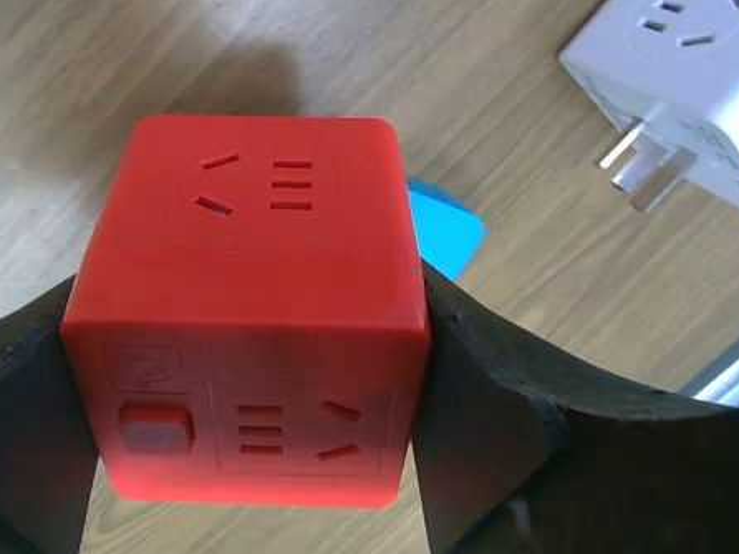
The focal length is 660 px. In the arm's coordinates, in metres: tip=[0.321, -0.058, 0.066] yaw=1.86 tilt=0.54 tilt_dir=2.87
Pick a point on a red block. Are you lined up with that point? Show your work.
Red block: pixel (247, 330)
Where the gripper would land: (218, 200)
Error right in the picture ≈ -0.014 m, after correcting for the viewing angle (in raw pixels, the point is right of the landing spot)
Error up in the picture ≈ 0.020 m, after correcting for the viewing angle (in raw pixels, the point is below the landing spot)
Picture right, in the arm's axes = (cos(yaw), sin(yaw)) = (cos(1.86), sin(1.86)) = (-0.285, 0.958)
Picture up, in the arm's axes = (-sin(yaw), cos(yaw)) = (-0.958, -0.285)
Move = error right · picture right + error up · picture up = -0.014 · (-0.285, 0.958) + 0.020 · (-0.958, -0.285) = (-0.015, -0.019) m
Target = tip + move = (0.321, -0.058) + (-0.015, -0.019) = (0.306, -0.077) m
Length of the move = √((-0.015)² + (-0.019)²) = 0.024 m
Lined up (within 0.02 m)? 0.024 ≥ 0.02, so no
